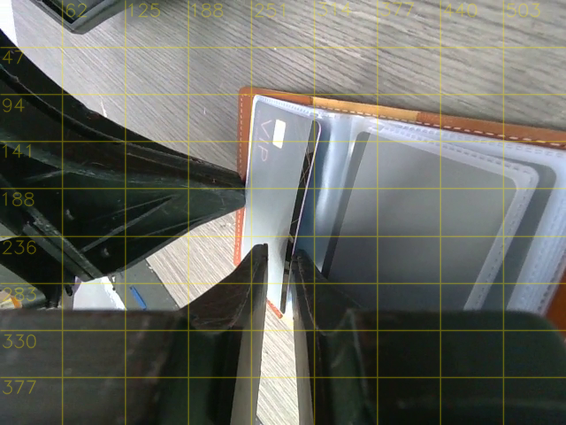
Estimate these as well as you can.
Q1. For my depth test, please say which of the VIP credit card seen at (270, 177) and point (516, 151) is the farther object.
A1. VIP credit card seen at (270, 177)

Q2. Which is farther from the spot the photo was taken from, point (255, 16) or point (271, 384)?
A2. point (271, 384)

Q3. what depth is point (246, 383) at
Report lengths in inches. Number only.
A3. 3.0

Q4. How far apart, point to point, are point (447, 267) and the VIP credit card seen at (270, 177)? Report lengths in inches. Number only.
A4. 3.4

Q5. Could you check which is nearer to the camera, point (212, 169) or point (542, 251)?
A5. point (542, 251)

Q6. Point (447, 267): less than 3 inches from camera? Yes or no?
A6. No.

